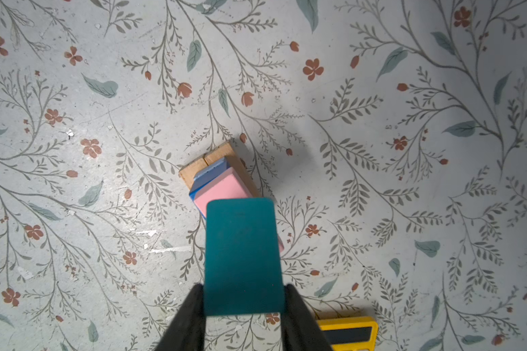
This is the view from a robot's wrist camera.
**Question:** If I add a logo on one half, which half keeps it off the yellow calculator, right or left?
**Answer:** left

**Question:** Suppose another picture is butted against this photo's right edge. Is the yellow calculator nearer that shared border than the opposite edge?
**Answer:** yes

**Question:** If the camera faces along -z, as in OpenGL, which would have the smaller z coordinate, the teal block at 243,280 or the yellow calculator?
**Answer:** the yellow calculator

